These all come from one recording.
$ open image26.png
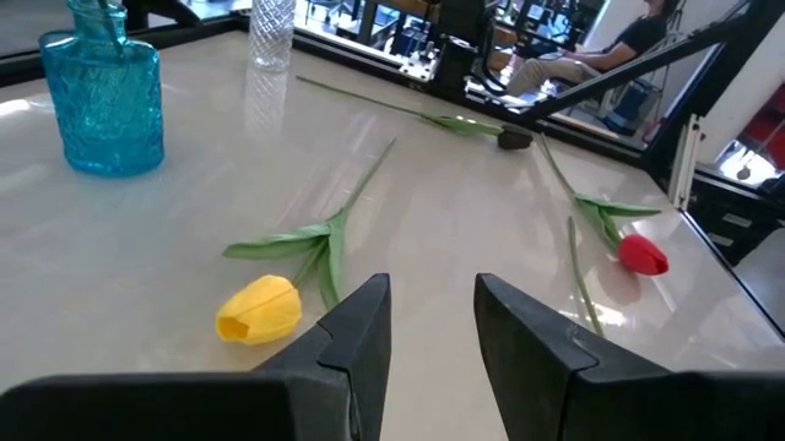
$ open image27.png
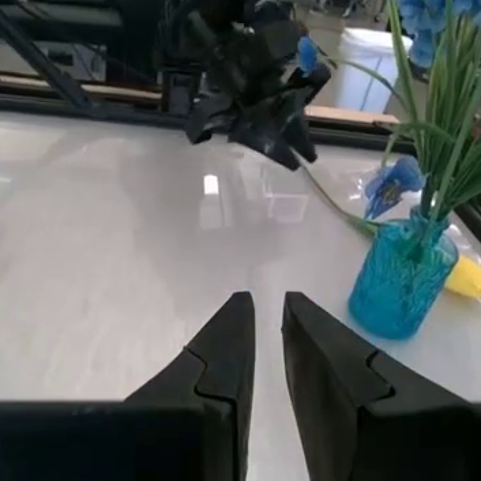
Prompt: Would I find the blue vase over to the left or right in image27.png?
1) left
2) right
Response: 2

